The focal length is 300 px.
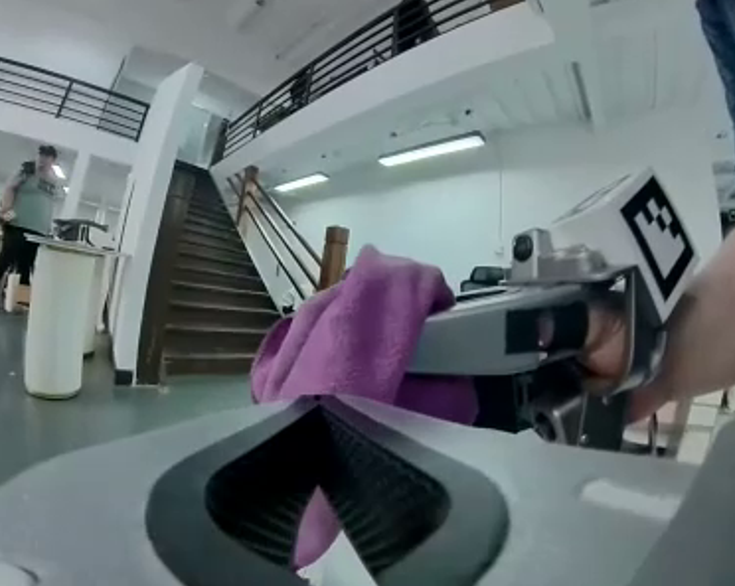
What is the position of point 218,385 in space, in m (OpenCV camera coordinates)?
(-0.943, 0.626, 1.771)

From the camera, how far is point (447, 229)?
3180 millimetres

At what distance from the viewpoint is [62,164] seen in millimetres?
3527

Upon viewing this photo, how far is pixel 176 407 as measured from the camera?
1.332 meters

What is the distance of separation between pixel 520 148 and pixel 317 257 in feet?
7.544

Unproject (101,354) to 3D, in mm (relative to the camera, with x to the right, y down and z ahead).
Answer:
(-1881, 513, 1670)

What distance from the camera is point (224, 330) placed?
2228 millimetres

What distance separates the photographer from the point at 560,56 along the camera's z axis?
1407 millimetres

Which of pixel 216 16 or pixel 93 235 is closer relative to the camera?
pixel 93 235

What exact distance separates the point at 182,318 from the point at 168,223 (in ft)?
2.943

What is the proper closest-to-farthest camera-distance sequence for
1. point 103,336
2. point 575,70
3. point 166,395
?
point 166,395 → point 575,70 → point 103,336

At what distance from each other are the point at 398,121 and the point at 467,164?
3.095 feet

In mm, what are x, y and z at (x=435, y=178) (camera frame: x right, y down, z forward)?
(813, -1307, 3281)

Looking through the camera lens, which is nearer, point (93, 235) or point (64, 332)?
point (64, 332)

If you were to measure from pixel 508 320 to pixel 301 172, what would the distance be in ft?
15.798

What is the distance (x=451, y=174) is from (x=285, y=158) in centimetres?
216.0

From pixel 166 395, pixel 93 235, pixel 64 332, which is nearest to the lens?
pixel 64 332

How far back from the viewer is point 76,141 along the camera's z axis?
10.148ft

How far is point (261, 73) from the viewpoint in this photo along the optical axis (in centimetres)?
523.7

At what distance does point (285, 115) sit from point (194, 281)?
9.386 feet

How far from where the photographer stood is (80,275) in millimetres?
1007

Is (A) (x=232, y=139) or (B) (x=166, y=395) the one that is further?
(A) (x=232, y=139)

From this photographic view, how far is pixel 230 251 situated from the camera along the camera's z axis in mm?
3218
